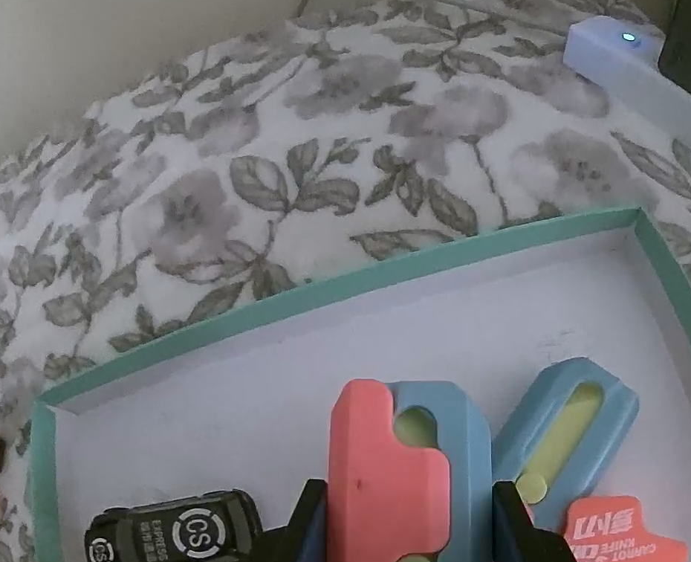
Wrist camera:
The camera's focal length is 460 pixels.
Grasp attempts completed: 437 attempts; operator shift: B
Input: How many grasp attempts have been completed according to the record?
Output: 437 attempts
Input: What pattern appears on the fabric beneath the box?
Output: The fabric bears a print of grey flowers and leaves on a pale background.
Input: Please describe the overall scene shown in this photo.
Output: A shallow box with a white interior and a green-teal rim rests on a fabric surface with a floral print. Inside it are a black toy-like vehicle and several red and blue plastic items, one of which is positioned between the dark jaws of a gripper. A pale device with a small glowing light is visible in the upper right.
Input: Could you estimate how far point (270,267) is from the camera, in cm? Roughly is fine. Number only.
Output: 22
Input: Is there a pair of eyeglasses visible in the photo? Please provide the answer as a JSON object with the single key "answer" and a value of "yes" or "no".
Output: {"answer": "no"}
